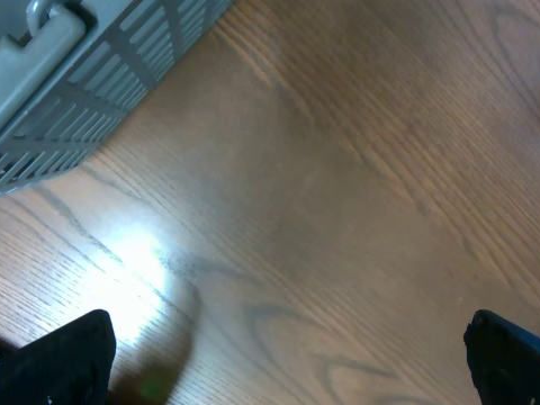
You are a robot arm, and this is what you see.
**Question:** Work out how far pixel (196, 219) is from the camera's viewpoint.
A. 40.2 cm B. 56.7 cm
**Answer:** A.

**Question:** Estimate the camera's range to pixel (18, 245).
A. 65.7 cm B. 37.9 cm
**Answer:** B.

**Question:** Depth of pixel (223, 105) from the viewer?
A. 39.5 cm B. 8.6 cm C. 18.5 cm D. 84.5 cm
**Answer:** A.

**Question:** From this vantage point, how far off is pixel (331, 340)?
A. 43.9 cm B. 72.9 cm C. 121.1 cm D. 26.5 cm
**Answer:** A.

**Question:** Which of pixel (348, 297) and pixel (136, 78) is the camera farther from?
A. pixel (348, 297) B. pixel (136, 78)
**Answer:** A.

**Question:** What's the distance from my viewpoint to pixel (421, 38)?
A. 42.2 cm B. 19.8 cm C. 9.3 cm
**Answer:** A.

